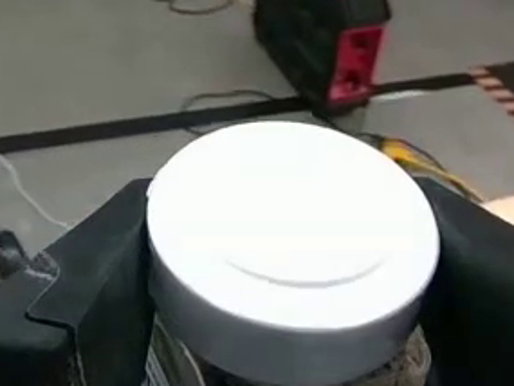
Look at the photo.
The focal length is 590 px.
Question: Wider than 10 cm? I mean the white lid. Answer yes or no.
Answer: No.

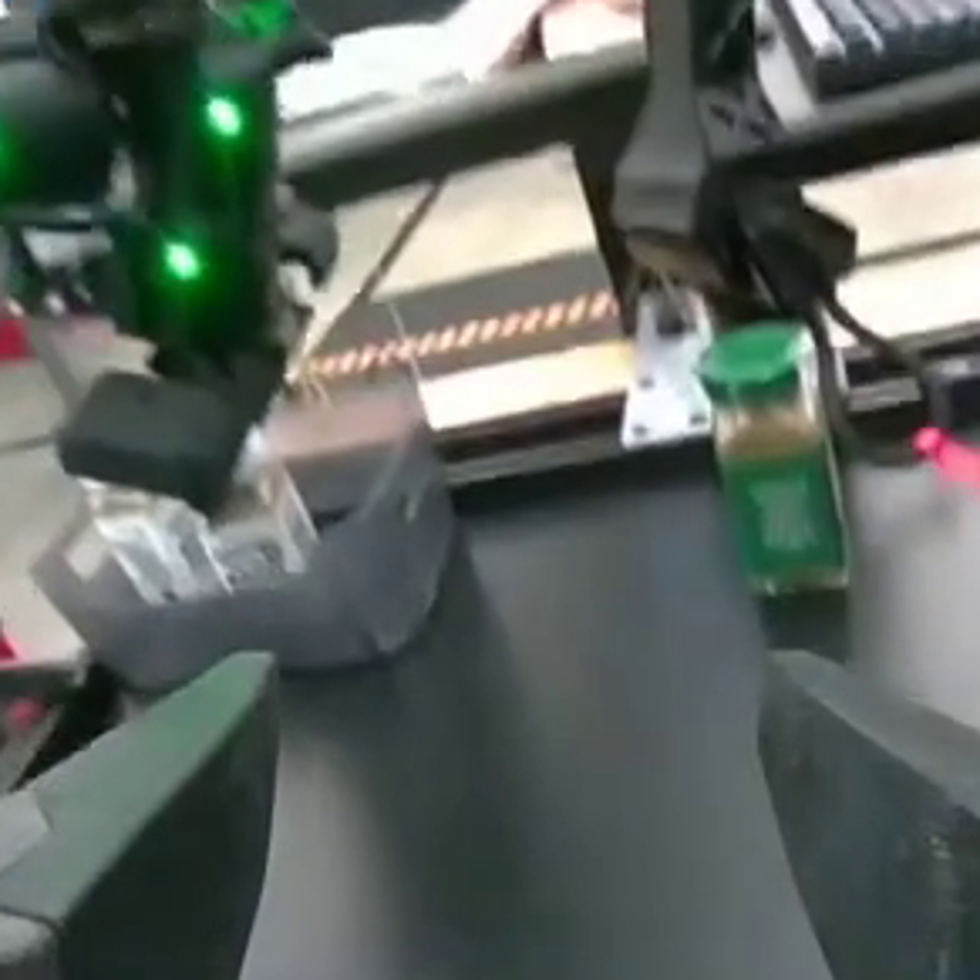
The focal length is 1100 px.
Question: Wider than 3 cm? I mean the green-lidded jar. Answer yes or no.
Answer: Yes.

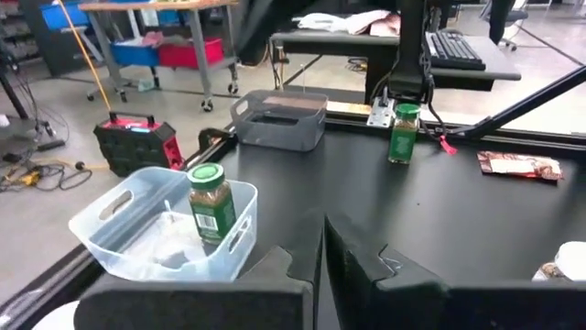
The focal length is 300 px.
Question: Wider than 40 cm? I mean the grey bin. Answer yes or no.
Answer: No.

